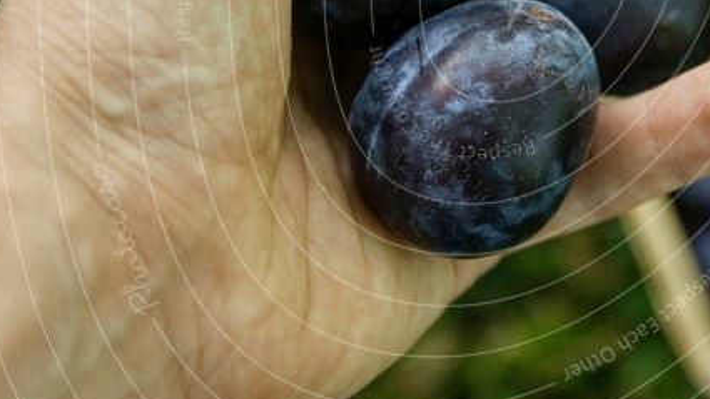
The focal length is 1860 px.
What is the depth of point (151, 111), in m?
0.275
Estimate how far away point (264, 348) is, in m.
0.290
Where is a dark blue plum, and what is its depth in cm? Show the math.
Position in the image: (476, 126)
Edge pixels: (393, 229), (563, 15)
Apparent size = sqrt((563 - 393)^2 + (229 - 15)^2) = 273 px
True size ≈ 3.9 cm
Distance = focal length * true size / apparent size = 1860 * 3.9 / 273 = 26.6 cm
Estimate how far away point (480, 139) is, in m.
0.264
